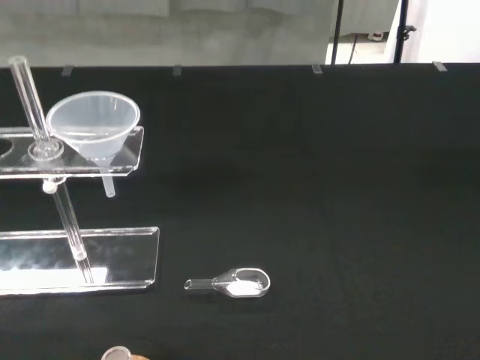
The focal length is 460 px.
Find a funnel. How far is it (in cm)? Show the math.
Pixel: (94, 124)
Edge pixels: (80, 154), (135, 104)
Apparent size = sqrt((135 - 80)**2 + (154 - 104)**2) = 74 px
True size ~ 7.6 cm
Distance from the camera = focal length * true size / apparent size = 460 * 7.6 / 74 = 47.2 cm
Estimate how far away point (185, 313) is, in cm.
55.3
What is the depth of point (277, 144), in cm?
81.9
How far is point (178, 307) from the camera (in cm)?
55.9
